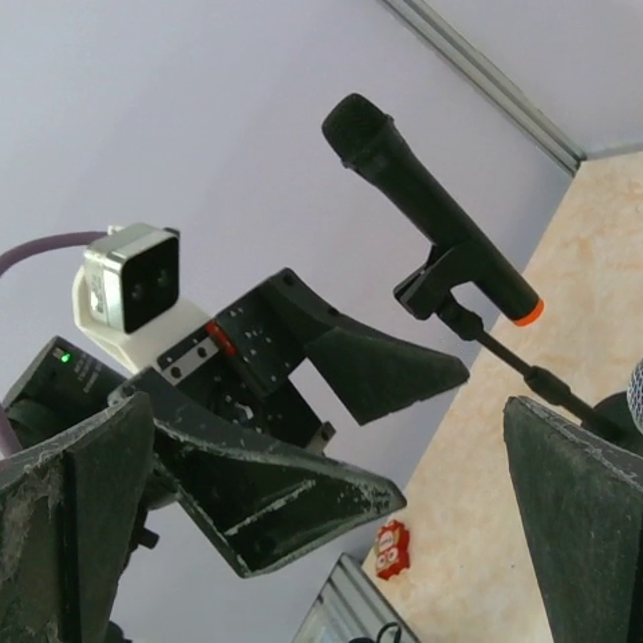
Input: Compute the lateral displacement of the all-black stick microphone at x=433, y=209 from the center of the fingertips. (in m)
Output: right: 0.074 meters
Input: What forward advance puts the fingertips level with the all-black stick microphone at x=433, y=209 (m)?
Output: 0.278 meters
